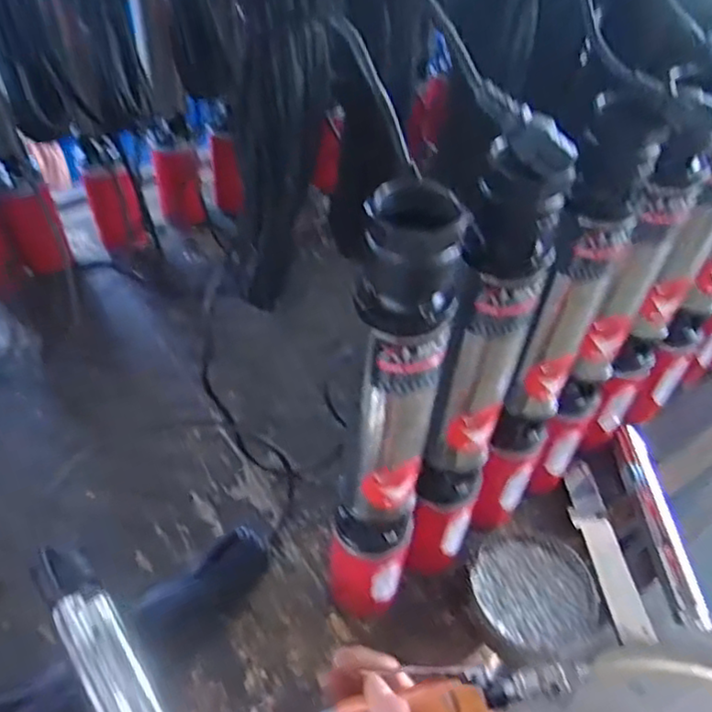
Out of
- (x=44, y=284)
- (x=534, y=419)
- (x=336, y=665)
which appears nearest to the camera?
(x=336, y=665)

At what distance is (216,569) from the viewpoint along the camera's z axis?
69.4 cm

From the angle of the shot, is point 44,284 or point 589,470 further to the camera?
point 44,284

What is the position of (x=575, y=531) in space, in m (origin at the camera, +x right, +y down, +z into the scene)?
(0.274, 0.219, 0.797)

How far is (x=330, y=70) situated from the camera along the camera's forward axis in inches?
16.11

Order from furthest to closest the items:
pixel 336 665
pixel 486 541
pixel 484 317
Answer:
1. pixel 486 541
2. pixel 336 665
3. pixel 484 317

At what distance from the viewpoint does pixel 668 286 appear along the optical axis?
0.679m

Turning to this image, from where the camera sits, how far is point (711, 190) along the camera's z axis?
592 millimetres

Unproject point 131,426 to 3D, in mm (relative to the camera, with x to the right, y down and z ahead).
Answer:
(-300, 94, 856)

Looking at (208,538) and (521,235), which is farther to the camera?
(208,538)

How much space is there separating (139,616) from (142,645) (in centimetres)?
2.9

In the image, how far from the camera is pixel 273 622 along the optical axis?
714 millimetres

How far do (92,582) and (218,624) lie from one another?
5.67 inches

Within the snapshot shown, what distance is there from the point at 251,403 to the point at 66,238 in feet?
1.529

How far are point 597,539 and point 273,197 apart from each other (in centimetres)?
59.3

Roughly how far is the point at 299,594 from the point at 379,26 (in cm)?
58.7

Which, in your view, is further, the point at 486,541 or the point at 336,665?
the point at 486,541

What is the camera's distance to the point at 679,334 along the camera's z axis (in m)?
0.781

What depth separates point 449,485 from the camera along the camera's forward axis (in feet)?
2.028

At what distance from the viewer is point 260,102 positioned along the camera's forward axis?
1.370 feet

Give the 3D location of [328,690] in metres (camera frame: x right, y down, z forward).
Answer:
(-0.022, 0.265, 0.508)

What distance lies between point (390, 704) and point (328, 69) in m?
0.428

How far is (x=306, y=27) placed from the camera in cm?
39.3
